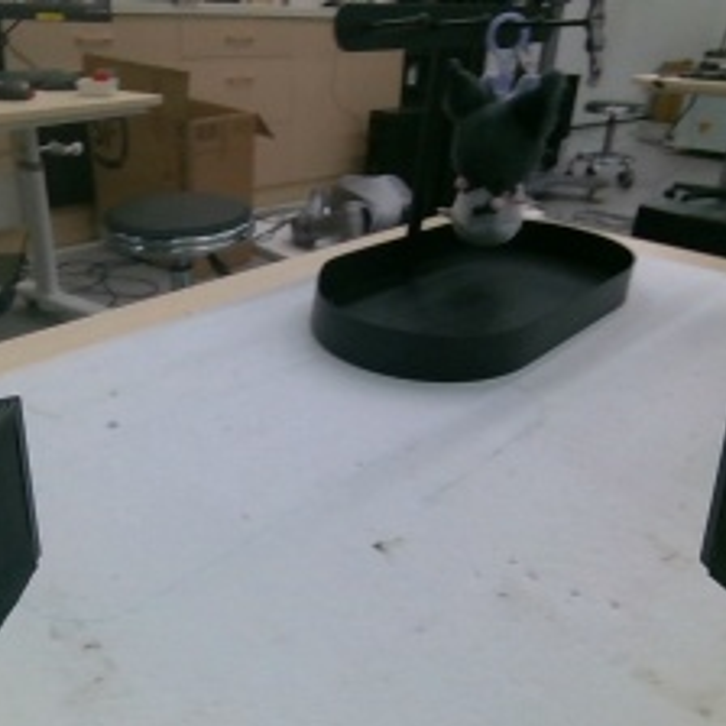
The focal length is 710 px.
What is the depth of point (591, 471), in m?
0.333
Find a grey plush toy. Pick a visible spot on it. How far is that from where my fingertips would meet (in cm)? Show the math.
Where the fingertips would meet: at (358, 434), depth: about 11.4 cm
Grey plush toy: at (500, 124), depth: about 48.1 cm
Ahead = object depth - fingertip depth = 48.1 - 11.4 = 36.7 cm
Right of the fingertips: about 12.9 cm
Down from the fingertips: about -18.8 cm
Straight-line distance = sqrt(ahead^2 + right^2 + down^2) = sqrt(36.7^2 + 12.9^2 + (-18.8)^2) = 43.2 cm
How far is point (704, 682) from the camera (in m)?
0.228
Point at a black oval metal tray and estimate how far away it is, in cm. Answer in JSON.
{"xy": [439, 309], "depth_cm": 50.3}
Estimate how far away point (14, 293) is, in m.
2.183
